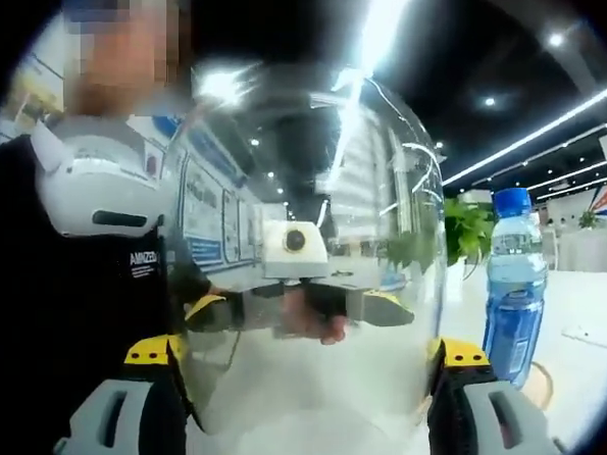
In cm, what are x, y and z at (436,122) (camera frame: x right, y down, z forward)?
(206.7, -166.9, 263.7)

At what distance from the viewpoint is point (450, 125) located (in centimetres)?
257.9

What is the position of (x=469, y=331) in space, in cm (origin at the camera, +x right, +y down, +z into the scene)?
(32.7, 20.1, 29.4)

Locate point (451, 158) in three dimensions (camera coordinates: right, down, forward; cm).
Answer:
(297.3, -142.5, 346.1)

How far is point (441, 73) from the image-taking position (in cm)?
168.4

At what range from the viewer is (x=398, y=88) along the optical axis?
2174 millimetres

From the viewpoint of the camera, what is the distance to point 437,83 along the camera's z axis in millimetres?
1856

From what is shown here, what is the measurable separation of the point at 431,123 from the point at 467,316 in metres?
3.399

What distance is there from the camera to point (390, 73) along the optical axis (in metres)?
1.966

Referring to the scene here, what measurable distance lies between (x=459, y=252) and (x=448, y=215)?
0.100 metres

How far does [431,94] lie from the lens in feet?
6.870

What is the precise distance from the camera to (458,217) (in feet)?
1.456

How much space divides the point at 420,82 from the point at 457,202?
250.2 cm

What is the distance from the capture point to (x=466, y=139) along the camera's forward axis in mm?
2740

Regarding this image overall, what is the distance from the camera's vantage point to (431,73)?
1.750m
